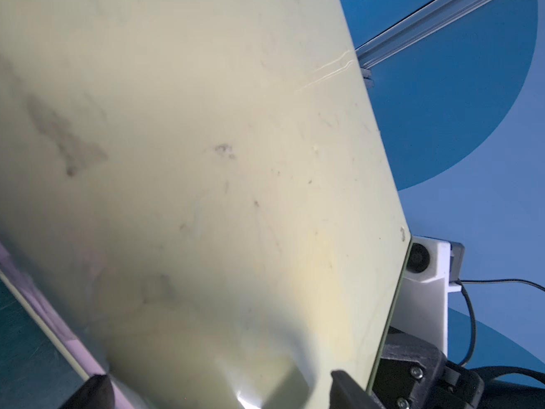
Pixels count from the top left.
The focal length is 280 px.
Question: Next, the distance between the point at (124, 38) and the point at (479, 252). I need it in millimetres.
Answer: Measured in 3D, the distance from the point at (124, 38) to the point at (479, 252) is 695 mm.

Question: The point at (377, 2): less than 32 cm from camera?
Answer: No.

